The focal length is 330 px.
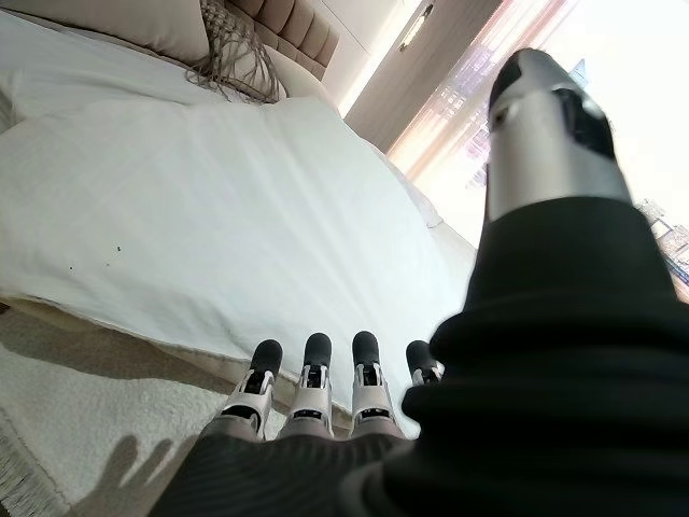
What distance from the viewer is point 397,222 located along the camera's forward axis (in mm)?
710

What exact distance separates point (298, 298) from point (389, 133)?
2.705m

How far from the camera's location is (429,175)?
111.68 inches

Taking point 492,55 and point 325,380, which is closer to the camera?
point 325,380

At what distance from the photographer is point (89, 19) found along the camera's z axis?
2.414ft

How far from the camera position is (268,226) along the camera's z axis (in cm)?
45.3

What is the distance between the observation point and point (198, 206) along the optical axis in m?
0.407

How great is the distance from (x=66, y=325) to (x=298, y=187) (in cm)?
38.3

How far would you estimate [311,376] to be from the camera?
12.9 cm

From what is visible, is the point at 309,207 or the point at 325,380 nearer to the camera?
the point at 325,380

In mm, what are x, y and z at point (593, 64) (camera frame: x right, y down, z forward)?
(1614, -1297, 2142)

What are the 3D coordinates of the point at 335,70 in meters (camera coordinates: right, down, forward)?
(-0.042, -1.325, 2.250)

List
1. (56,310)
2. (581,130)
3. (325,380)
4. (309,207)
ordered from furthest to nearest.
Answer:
(309,207) > (56,310) > (325,380) > (581,130)

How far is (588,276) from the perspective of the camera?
2.02 inches

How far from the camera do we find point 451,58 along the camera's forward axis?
241.0 cm

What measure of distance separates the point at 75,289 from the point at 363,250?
0.396 meters

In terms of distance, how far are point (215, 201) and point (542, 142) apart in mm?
422

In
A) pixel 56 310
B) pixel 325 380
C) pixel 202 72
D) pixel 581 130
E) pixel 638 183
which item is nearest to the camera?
pixel 581 130

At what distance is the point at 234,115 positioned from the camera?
643mm

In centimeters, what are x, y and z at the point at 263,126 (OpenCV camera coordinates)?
(-16.5, -29.4, 69.8)

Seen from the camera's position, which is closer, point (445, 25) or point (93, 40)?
point (93, 40)

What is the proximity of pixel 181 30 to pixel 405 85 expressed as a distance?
1914 mm

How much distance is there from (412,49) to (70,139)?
245.4 centimetres
